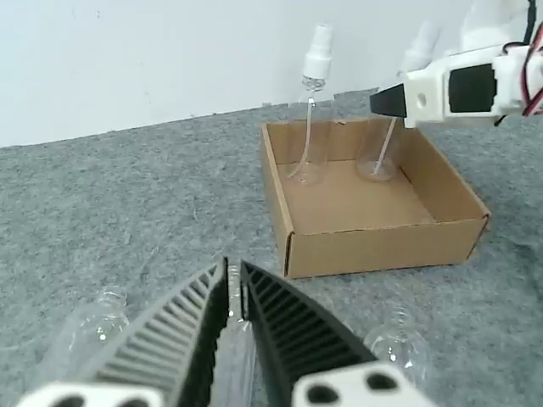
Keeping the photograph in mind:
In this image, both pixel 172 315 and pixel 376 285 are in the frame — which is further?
pixel 376 285

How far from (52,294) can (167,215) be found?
131 millimetres

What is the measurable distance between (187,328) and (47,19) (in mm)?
516

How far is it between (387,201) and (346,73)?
29.0 centimetres

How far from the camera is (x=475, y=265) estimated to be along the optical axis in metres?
0.36

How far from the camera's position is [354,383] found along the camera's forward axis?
0.07 metres

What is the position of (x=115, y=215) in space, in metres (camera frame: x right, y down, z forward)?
(-0.168, 0.010, 0.418)

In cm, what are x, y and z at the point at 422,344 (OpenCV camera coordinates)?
(11.9, 10.8, 29.9)

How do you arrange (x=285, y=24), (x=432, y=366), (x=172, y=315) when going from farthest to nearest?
(x=285, y=24)
(x=432, y=366)
(x=172, y=315)

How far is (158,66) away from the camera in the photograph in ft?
1.78

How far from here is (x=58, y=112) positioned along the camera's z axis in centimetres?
53.6

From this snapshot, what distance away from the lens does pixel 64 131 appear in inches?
21.77

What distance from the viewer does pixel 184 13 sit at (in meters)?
0.51

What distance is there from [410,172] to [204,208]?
24.9cm

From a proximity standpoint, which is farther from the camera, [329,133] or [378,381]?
[329,133]

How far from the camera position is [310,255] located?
0.33m

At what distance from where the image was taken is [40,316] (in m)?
0.33

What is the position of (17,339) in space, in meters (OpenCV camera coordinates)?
(-0.205, 0.108, 0.310)

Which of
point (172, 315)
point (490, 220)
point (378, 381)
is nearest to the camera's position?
point (378, 381)

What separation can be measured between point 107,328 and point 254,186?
0.22 meters

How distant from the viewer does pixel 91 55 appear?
506 millimetres

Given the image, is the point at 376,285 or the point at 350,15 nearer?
the point at 376,285

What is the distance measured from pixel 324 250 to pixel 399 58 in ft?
1.51
